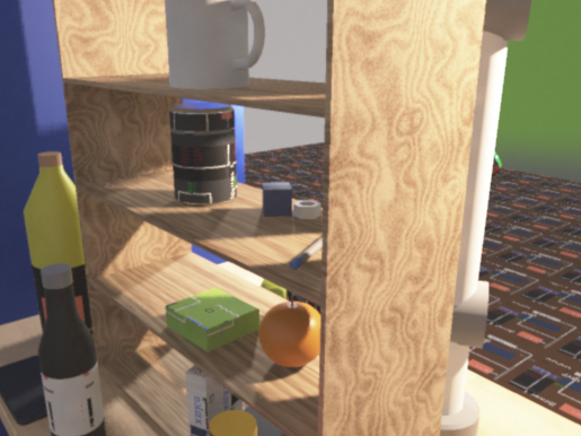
**Question:** How much farther from the camera is the phone at (21, 390) than the box at (212, 319), in m?
**Answer:** Approximately 0.142 m

**Question:** Distance of the box at (212, 319) relative to the cube at (276, 199), in m?
**Answer:** Approximately 0.149 m

**Question:** How far back from the lens is the nut at (307, 209), in m?
**Answer:** Approximately 0.597 m

**Question:** Which of the spot at pixel (195, 42) and the cube at (276, 199) is at the front, depth-wise?
**Answer:** The spot at pixel (195, 42)

**Question:** Under 1 m from the camera, the spot at pixel (369, 322)? (yes/no)
**Answer:** Yes

**Question:** Measure how far the nut at (307, 209) and the phone at (21, 390) are from each other. Measure in m.
**Answer:** Approximately 0.483 m

**Question:** Distance of the spot at pixel (256, 294) from the lens, in m?
**Answer:** Approximately 0.742 m

